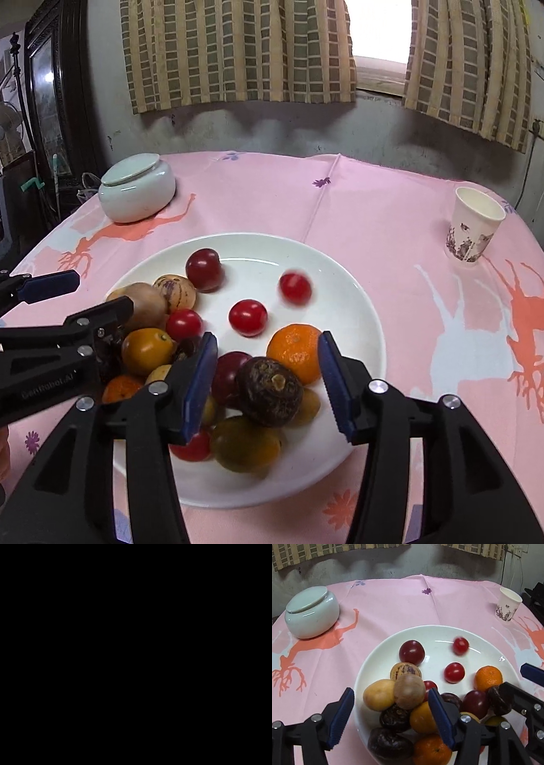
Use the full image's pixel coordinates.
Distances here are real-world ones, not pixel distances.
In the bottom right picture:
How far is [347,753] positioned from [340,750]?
1.1 cm

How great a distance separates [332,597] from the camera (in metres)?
0.275

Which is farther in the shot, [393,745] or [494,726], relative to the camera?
[393,745]

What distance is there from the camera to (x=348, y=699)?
98 mm

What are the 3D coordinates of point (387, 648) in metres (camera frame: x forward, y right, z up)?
(0.228, -0.032, 0.010)

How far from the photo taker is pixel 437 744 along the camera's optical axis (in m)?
0.126

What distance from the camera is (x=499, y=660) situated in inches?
8.87

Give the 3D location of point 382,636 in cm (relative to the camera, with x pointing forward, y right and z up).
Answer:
(27.6, -4.8, 3.5)

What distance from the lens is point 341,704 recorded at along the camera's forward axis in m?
0.086

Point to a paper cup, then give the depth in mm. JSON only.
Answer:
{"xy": [508, 608], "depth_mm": 302}

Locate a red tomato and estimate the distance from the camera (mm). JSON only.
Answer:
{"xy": [461, 646], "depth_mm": 239}

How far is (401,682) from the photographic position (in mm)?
152

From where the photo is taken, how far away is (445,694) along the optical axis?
172 millimetres

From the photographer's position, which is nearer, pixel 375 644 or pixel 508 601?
pixel 375 644

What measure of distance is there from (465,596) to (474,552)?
1.628 ft

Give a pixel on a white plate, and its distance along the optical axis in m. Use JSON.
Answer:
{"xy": [438, 634], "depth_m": 0.261}

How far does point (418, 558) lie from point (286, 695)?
3.108ft

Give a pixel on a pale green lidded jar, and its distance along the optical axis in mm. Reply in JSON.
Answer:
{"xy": [312, 616], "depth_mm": 237}

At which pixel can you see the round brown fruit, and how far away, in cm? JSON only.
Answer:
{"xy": [409, 691], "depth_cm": 14.3}

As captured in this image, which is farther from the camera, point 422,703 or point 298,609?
point 298,609

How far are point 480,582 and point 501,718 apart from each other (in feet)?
1.784

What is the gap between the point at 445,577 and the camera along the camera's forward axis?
885mm
